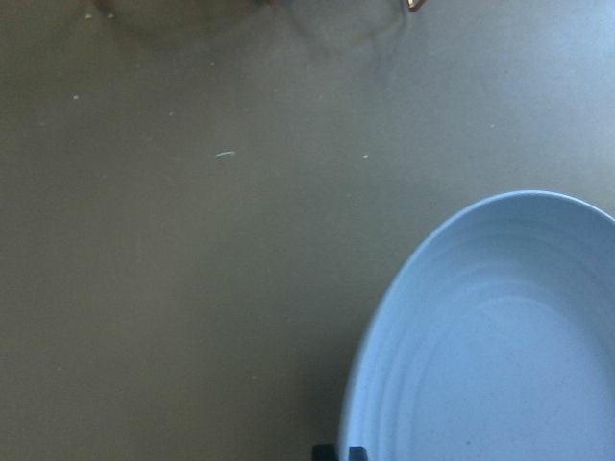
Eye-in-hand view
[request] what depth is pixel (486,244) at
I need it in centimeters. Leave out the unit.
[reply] 20.3
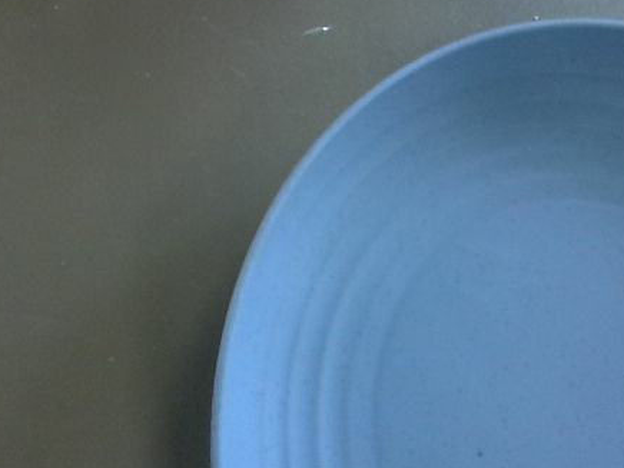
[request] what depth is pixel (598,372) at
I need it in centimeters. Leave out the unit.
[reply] 20.4
